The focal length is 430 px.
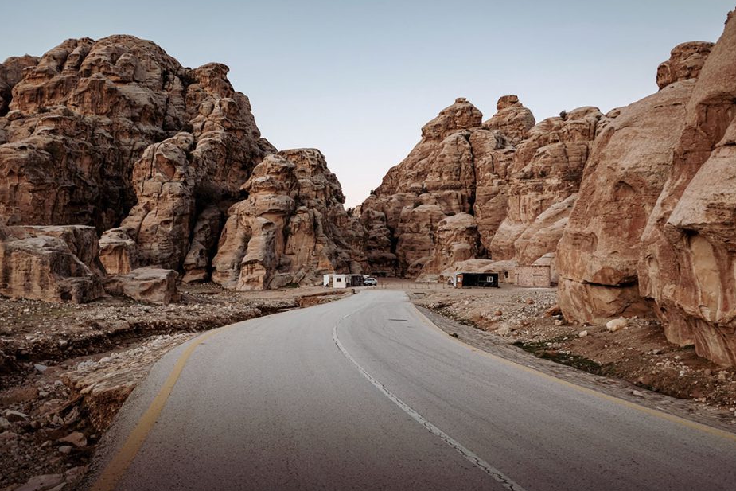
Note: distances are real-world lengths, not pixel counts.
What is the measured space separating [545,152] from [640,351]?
64.8 m

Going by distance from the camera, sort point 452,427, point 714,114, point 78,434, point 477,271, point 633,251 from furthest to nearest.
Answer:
point 477,271 → point 633,251 → point 714,114 → point 78,434 → point 452,427

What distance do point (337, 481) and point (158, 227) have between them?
60394mm

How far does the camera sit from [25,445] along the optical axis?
21.4 feet

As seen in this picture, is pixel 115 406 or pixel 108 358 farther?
pixel 108 358

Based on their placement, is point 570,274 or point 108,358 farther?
point 570,274

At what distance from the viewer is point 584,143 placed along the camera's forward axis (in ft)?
222

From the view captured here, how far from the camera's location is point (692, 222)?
8323mm

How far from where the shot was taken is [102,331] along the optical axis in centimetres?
1534

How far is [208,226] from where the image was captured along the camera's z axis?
63.8 meters

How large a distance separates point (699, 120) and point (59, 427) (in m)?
14.9

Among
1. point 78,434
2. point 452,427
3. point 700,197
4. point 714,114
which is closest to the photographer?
point 452,427

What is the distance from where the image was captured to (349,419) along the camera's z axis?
18.4 feet

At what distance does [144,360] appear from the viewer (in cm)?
1012

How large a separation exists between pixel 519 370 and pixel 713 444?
4064 millimetres

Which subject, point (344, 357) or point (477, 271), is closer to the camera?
point (344, 357)

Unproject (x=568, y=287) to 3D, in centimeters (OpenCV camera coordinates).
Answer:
(721, 152, 1546)

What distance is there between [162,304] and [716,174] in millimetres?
27137

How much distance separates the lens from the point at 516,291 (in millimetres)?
40306

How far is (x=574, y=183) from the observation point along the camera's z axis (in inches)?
2580

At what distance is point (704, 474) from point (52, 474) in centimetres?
738

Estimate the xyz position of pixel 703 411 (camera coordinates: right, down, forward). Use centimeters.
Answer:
(537, 265, 688)

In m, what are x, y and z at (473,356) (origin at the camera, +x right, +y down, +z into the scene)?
(2.57, 2.71, 10.42)
